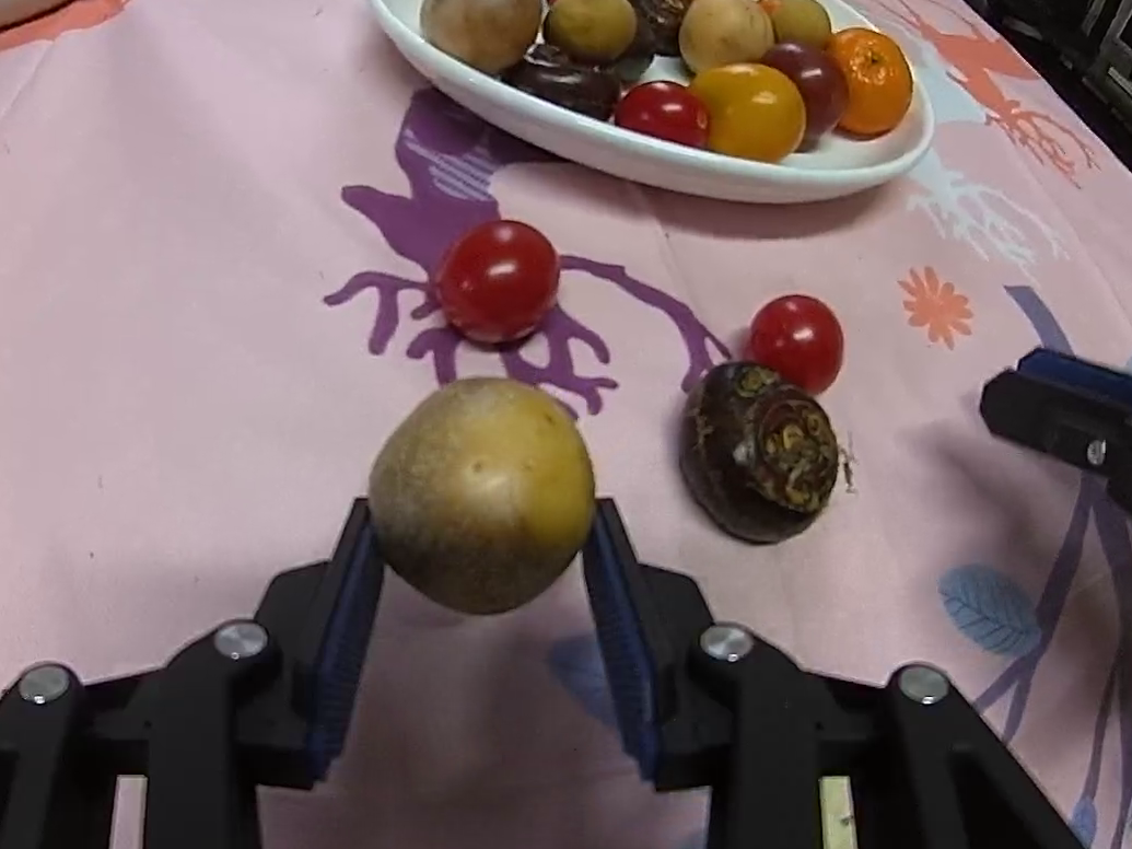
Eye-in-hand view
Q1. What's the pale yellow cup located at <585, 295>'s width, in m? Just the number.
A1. Not in the image

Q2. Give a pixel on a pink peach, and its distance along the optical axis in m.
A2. Not visible

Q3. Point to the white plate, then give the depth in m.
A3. <865, 174>, 0.188m

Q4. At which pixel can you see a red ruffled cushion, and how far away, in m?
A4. Not in the image

